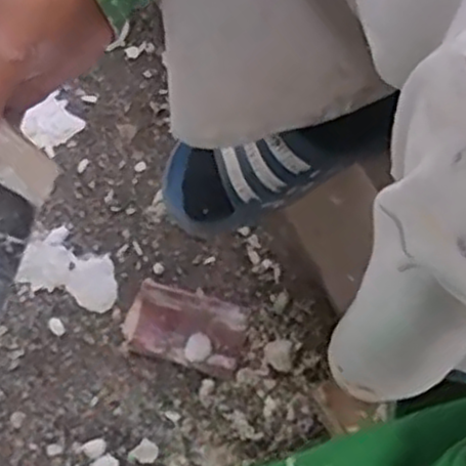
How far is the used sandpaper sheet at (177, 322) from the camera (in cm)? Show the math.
Edge pixels: (126, 313), (244, 348)
Physical size: about 13.1 cm
Size in pixels = sqrt((244 - 126)^2 + (348 - 313)^2) = 123 px
Focal length: about 740 px
Distance = focal length * physical size / size in pixels = 740 * 13.1 / 123 = 78.8 cm
